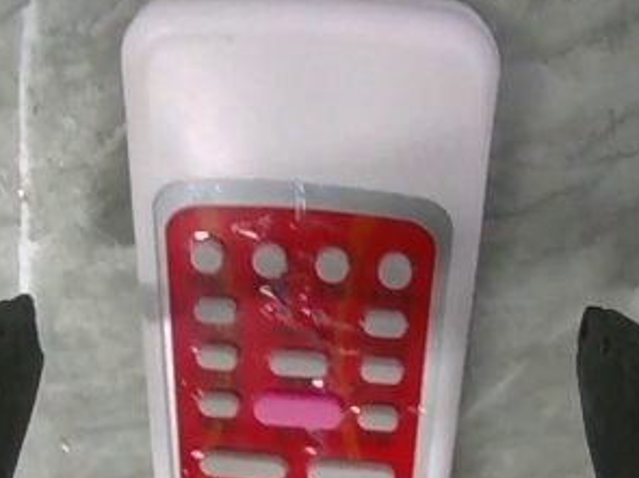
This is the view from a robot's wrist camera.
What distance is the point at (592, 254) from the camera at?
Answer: 15.8 centimeters
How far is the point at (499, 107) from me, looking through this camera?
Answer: 14.6 centimeters
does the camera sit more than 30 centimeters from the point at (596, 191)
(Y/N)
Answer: N
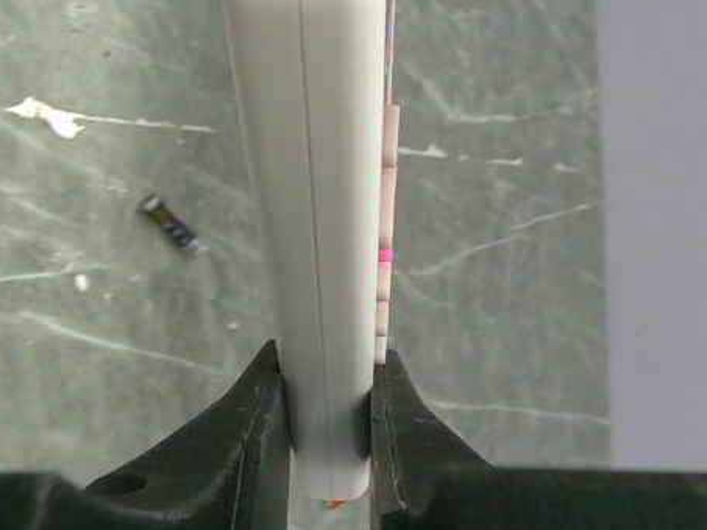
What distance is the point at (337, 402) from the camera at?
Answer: 11.8 centimeters
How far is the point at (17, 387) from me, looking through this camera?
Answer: 32.2 centimeters
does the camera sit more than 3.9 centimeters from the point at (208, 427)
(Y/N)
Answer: Y
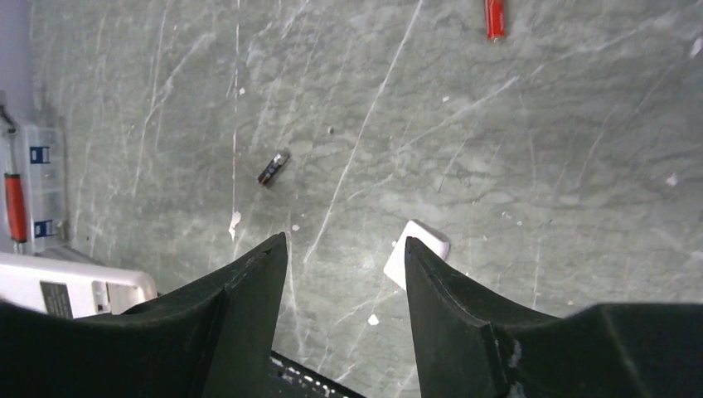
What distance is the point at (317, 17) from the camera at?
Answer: 29.3 centimeters
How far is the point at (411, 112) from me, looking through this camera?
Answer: 26.0 centimeters
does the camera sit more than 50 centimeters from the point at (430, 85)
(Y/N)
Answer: N
